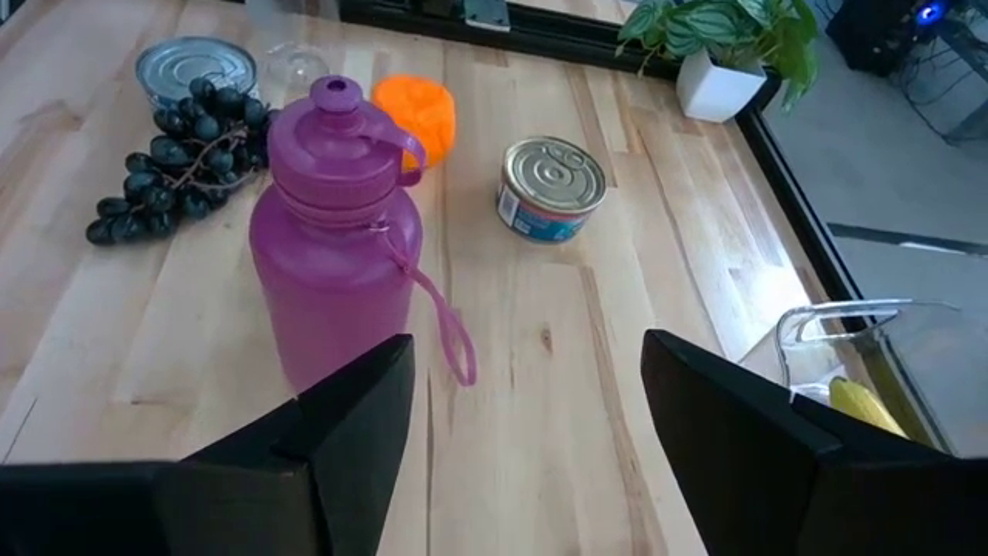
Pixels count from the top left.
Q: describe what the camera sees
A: A wooden tabletop with a purple bottle, dark grapes, tin cans, an orange object and a potted plant, seen past two black gripper fingers.
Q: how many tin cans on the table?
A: Two cans
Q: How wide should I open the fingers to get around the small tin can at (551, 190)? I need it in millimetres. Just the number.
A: 82
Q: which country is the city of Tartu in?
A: Tartu is in Estonia.
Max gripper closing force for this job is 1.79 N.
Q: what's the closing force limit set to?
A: The closing force limit is 1.79 N.
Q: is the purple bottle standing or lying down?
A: It's standing upright.
